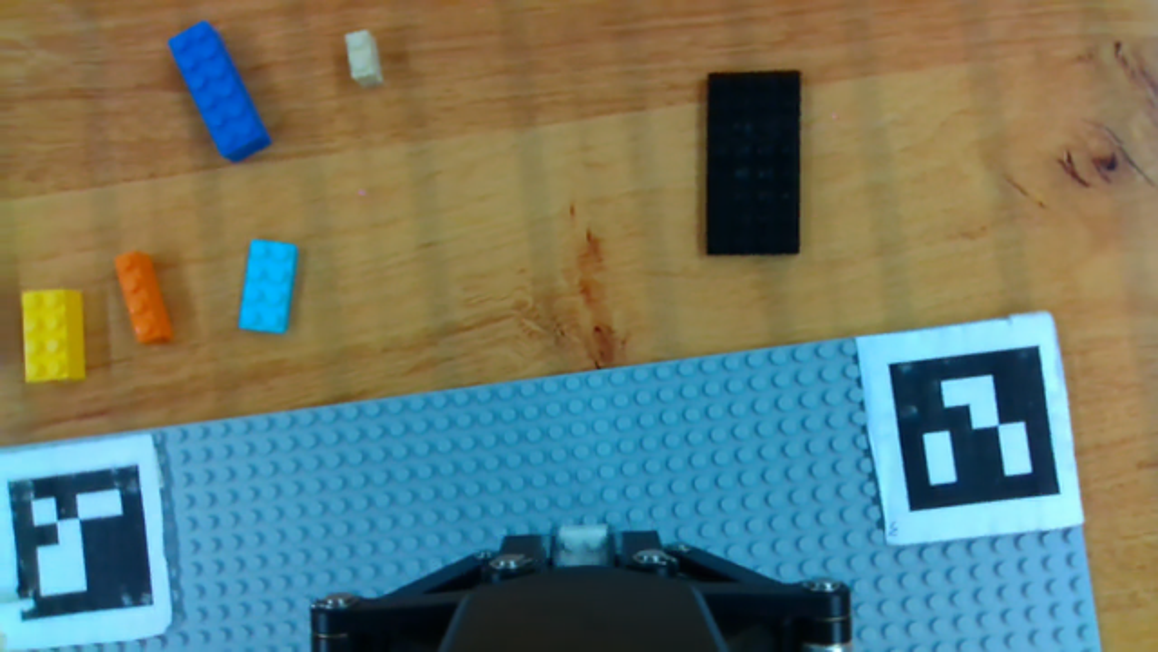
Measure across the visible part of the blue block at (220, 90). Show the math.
True span ≈ 1.8 cm
Edge pixels: (195, 103), (241, 81)
Span in pixels = √((241 - 195)² + (103 - 81)²) = 51 px
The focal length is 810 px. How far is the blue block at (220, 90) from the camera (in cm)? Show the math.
Distance = focal length · true span / span in pixels = 810 · 1.8 / 51 = 28.6 cm
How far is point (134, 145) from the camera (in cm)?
30.5
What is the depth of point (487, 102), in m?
0.297
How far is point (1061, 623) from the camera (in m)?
0.275
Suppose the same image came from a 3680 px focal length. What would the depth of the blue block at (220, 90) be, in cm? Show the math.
Distance = focal length · true span / span in pixels = 3680 · 1.8 / 51 = 129.9 cm
